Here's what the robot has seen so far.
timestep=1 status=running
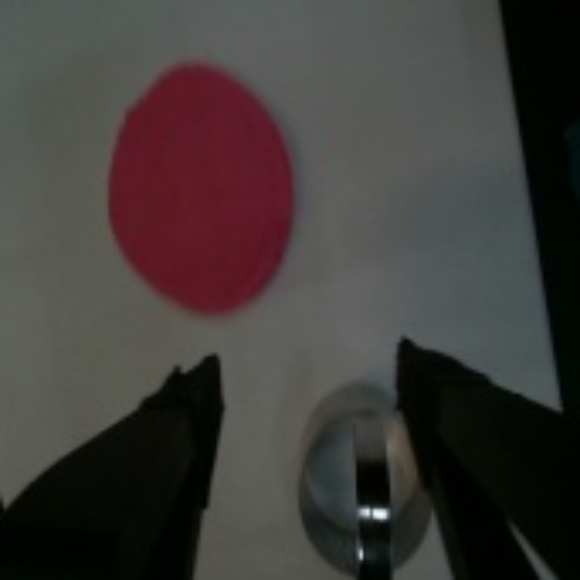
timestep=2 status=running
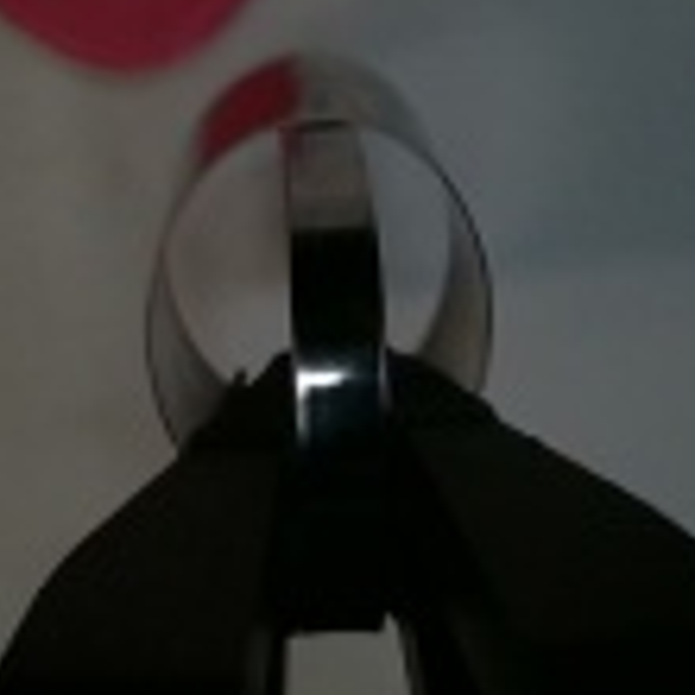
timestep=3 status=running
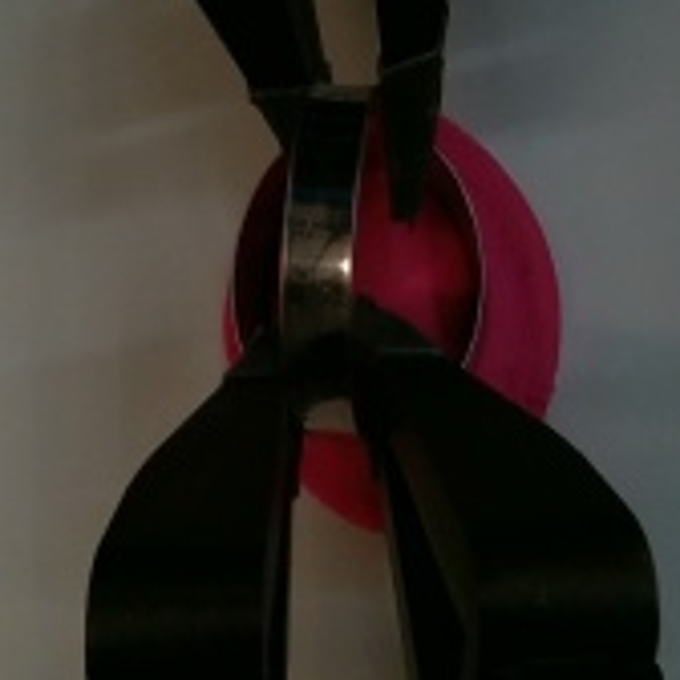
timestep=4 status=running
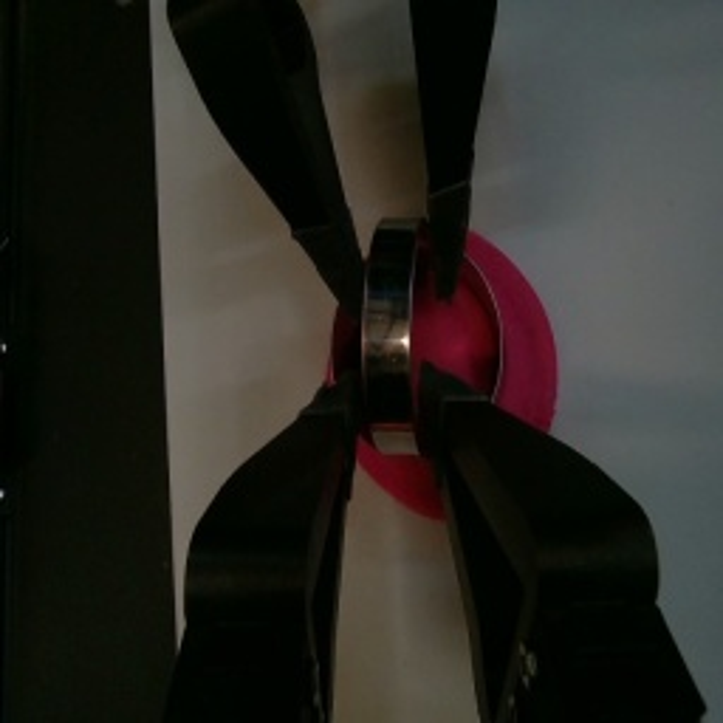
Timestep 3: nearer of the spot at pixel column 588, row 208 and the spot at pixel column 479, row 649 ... The spot at pixel column 479, row 649
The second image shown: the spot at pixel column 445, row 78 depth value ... 21.7 cm
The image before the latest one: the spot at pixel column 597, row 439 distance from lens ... 15.2 cm
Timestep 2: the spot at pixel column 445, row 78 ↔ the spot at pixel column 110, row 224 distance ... 7.8 cm
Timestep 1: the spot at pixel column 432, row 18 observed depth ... 23.0 cm
